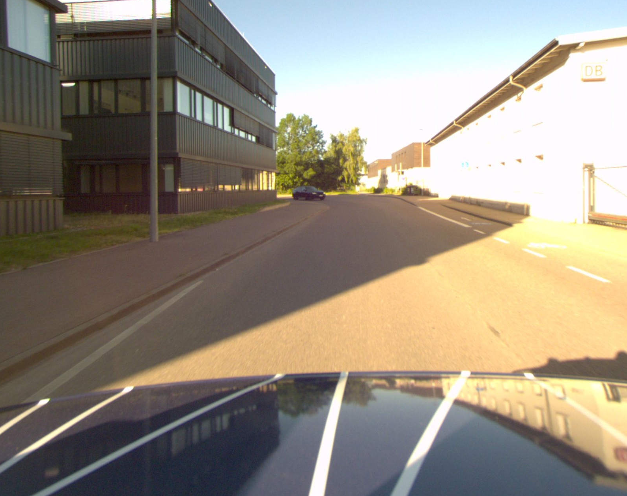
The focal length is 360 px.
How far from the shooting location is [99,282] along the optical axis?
6.74 m

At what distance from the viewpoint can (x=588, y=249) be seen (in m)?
8.74

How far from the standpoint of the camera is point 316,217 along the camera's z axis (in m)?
19.2

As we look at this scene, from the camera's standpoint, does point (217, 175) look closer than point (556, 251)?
No

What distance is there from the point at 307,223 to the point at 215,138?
7533 mm

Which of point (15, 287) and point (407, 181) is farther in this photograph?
point (407, 181)

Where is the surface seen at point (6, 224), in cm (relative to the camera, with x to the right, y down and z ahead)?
(-716, -64, 917)

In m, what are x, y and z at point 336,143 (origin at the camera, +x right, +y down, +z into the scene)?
(4.59, -19.79, 65.39)

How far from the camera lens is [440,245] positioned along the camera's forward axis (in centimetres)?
978

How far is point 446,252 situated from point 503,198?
12.9 m

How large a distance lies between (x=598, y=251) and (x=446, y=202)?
20839 mm

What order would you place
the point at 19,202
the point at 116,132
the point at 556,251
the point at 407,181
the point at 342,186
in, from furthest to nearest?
the point at 342,186 > the point at 407,181 > the point at 116,132 > the point at 19,202 > the point at 556,251

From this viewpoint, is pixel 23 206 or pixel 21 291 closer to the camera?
pixel 21 291

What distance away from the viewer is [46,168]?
987 cm

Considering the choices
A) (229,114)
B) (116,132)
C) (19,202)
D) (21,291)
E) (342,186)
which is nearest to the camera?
(21,291)

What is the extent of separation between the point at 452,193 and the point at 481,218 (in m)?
15.5

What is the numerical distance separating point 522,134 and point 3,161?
62.1 ft

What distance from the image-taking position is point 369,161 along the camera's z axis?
65688 millimetres

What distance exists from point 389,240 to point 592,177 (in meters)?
8.03

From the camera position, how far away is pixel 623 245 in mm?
8819

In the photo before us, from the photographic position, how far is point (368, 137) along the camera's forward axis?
221 ft

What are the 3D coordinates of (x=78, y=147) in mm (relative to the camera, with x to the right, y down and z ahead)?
(-10502, -4619, 16753)

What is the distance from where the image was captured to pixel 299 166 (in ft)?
210
